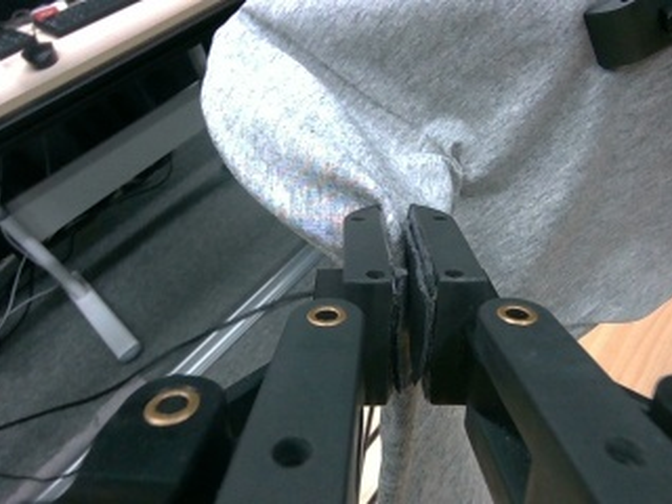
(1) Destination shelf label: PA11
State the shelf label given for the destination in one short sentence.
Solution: The destination shelf label is PA11.
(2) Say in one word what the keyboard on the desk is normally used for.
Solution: Typing
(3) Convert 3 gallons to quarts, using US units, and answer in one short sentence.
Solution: Three US gallons equal 12 US quarts.
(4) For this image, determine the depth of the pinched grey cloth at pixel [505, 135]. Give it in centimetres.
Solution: 15.3 cm.
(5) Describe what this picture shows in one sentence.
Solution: A black robot gripper pinches a piece of light grey fabric above a dark grey floor, with part of a desk and a keyboard visible at the upper left.
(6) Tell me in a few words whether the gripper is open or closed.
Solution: Closed on the fabric.
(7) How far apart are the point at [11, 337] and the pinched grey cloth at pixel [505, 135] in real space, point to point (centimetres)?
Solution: 178.8 cm.
